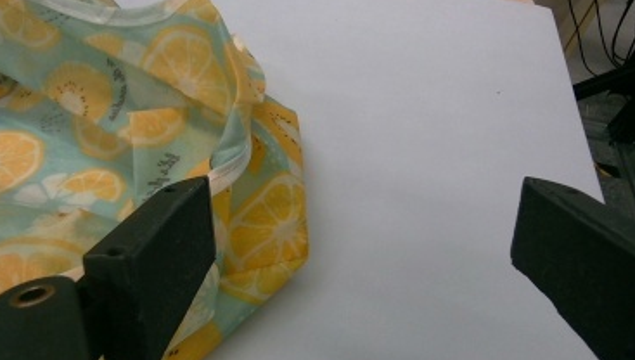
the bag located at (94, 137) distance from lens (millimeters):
209
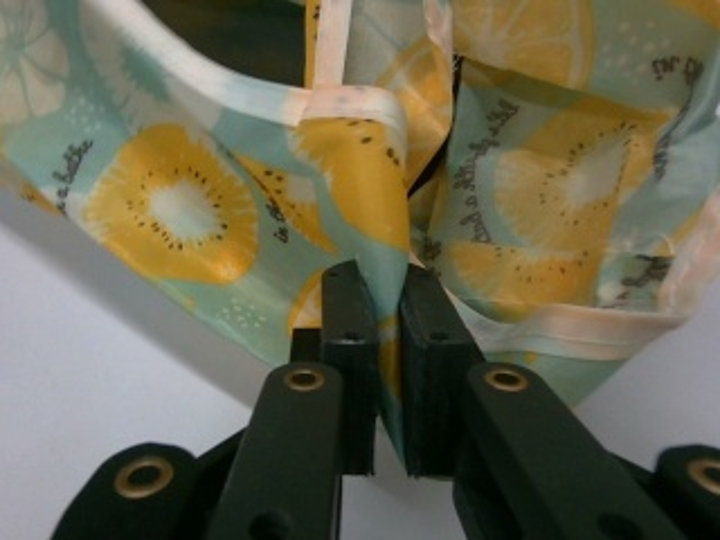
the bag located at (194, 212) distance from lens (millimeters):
125
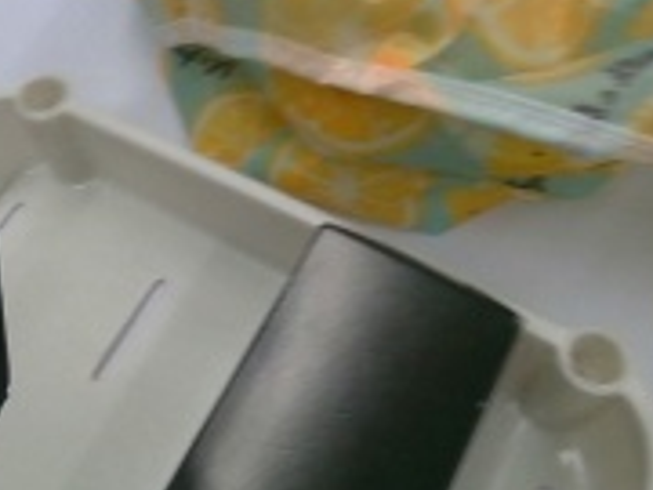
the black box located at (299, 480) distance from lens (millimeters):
155
